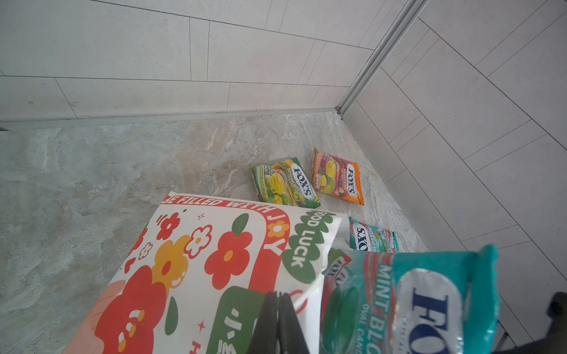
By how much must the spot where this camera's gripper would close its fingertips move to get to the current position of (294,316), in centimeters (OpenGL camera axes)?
(0.8, 0.8, 2.3)

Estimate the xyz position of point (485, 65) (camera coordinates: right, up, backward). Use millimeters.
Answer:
(486, 267, -456)

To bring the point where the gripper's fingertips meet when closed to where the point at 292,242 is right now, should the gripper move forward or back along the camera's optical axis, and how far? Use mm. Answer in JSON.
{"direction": "forward", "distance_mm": 41}

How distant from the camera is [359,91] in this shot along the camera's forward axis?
71.4cm

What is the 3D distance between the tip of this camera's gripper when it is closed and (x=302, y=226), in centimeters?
6.4

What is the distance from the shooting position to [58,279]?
28.6 centimetres

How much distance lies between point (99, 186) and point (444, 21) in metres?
0.85

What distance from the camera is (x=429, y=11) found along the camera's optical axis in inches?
20.41

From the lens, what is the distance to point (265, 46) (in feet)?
1.55

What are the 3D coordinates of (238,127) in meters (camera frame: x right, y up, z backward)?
(-0.099, 0.157, -0.543)

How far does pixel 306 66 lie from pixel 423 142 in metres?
0.41

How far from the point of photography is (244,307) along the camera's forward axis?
10.6 cm

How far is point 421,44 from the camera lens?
1.790ft

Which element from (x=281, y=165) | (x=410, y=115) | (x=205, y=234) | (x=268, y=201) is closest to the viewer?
(x=205, y=234)

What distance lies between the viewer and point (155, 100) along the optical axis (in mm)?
467

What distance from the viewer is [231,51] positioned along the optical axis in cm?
45.0

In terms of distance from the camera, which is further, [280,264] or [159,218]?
[159,218]

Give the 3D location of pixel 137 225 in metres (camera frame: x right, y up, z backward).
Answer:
(-0.242, -0.061, -0.351)

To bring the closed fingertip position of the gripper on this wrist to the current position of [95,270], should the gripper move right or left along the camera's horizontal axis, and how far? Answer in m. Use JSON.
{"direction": "left", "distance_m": 0.274}

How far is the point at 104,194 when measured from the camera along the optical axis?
359 millimetres

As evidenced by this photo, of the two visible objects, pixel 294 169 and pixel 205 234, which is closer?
pixel 205 234

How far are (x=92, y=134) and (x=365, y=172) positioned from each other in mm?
702

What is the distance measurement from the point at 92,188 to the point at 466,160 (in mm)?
847

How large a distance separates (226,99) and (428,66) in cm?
56.2

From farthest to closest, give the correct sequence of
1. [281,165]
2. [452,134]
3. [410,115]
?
1. [410,115]
2. [452,134]
3. [281,165]

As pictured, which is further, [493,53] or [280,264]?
[493,53]

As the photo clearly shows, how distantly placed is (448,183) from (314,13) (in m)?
0.55
